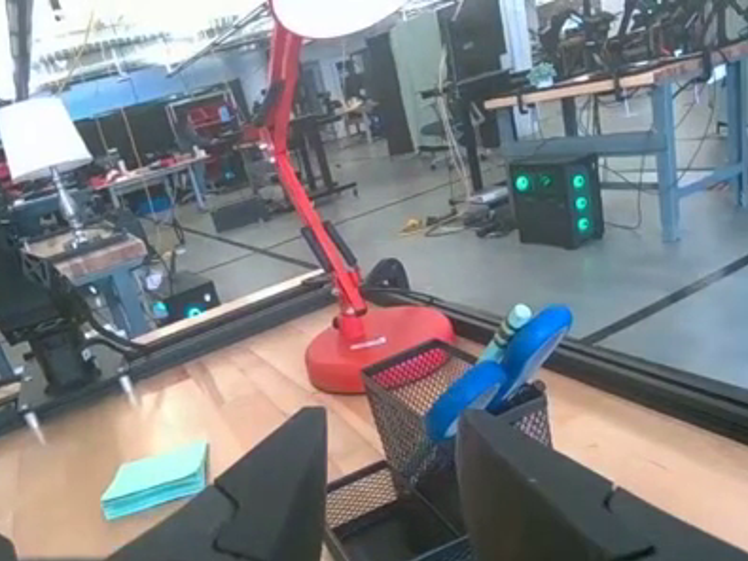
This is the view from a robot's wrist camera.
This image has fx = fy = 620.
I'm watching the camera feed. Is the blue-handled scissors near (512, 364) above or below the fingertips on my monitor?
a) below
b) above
b) above
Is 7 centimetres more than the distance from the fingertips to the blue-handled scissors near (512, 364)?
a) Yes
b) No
b) No
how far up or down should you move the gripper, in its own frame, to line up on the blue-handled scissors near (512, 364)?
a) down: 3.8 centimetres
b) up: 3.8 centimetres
a) down: 3.8 centimetres
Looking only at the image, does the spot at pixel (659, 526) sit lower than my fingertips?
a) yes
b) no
a) yes
